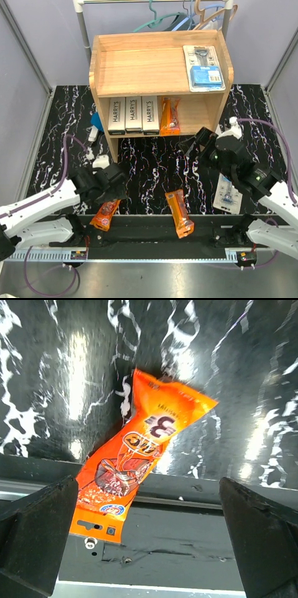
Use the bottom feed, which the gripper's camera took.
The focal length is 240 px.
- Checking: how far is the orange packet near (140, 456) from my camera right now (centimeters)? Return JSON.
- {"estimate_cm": 20.1}
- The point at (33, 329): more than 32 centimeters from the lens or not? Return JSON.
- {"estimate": false}
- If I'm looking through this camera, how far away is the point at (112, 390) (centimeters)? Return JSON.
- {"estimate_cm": 21.5}
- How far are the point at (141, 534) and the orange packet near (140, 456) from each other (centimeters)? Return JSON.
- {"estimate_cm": 12.0}
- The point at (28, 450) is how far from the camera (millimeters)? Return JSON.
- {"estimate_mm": 234}
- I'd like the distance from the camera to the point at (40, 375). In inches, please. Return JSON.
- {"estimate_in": 8.2}
